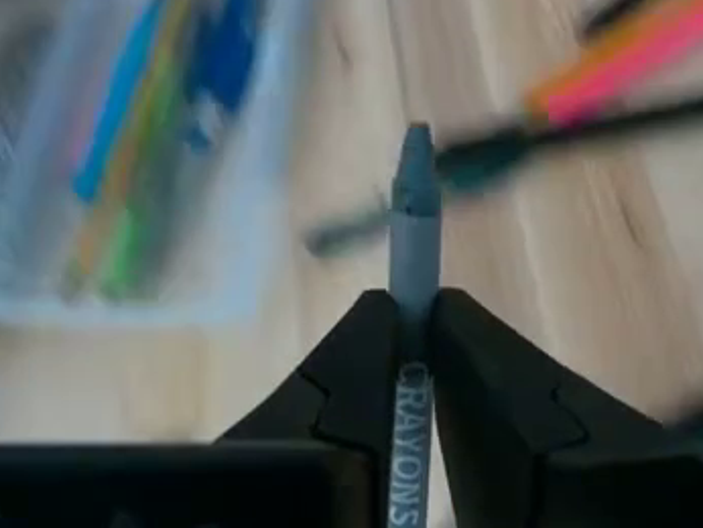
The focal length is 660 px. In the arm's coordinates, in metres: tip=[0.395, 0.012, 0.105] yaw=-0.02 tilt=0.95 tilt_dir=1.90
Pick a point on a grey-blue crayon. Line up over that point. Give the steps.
Grey-blue crayon: at (415, 200)
Where the gripper would land: (418, 322)
Error right in the picture ≈ 0.007 m
Error up in the picture ≈ 0.012 m
Picture right, in the arm's axes = (cos(yaw), sin(yaw)) = (cos(-0.02), sin(-0.02)) = (1.000, -0.020)
Picture up, in the arm's axes = (-sin(yaw), cos(yaw)) = (0.020, 1.000)
Move = error right · picture right + error up · picture up = 0.007 · (1.000, -0.020) + 0.012 · (0.020, 1.000) = (0.007, 0.012) m
Goal = tip + move = (0.395, 0.012) + (0.007, 0.012) = (0.402, 0.024) m
Distance to move = √(0.007² + 0.012²) = 0.014 m
Lined up already (within 0.02 m)? 0.014 < 0.02, so yes
